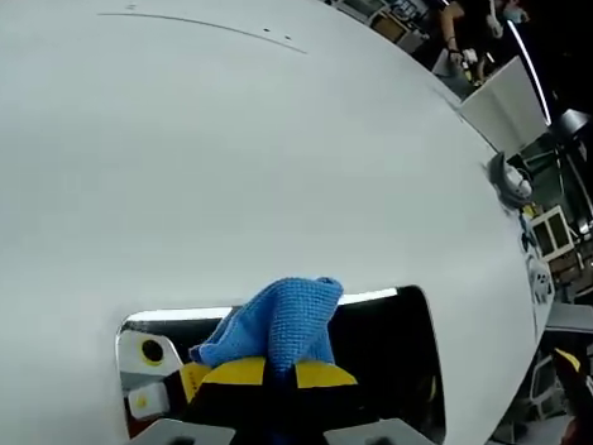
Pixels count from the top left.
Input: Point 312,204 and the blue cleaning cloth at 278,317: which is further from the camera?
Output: point 312,204
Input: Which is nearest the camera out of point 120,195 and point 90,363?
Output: point 90,363
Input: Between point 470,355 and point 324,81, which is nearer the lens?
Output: point 470,355
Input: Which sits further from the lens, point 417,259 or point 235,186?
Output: point 417,259
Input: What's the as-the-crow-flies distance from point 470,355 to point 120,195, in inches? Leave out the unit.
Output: 14
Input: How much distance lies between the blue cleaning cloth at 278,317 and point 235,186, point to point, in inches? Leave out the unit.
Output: 4
